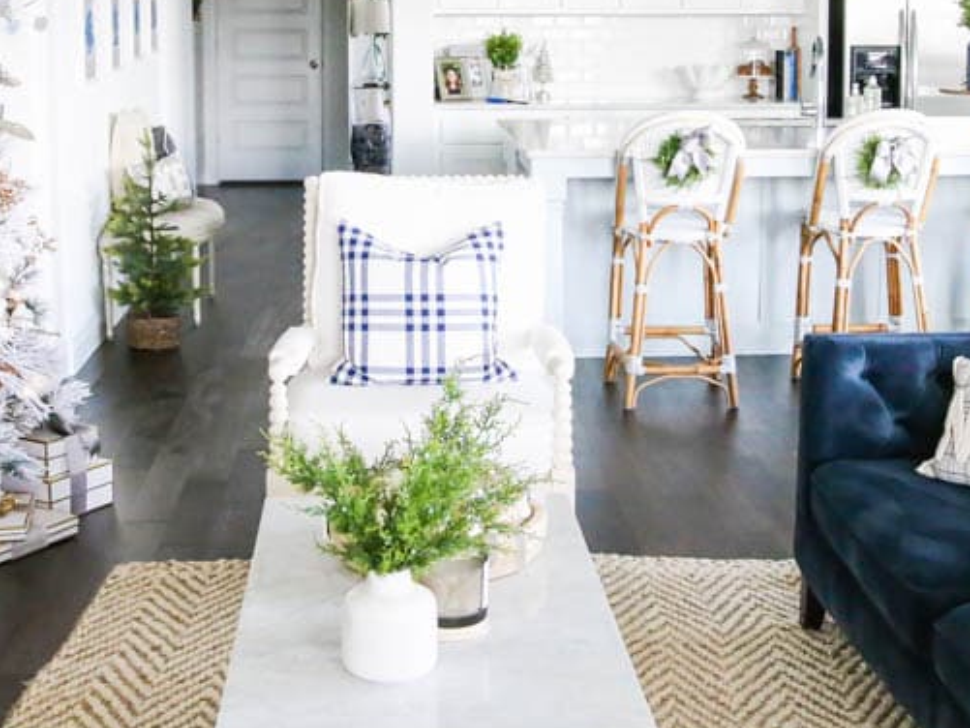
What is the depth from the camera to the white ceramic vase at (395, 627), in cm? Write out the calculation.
Edges: (389, 573), (389, 684)
Real span parallel to the image plane ≈ 17.0 cm
Span in pixels = 684 - 573 = 111 px
Focal length ≈ 1620 px
Depth = focal length · real span / span in pixels = 1620 · 17.0 / 111 = 248.1 cm
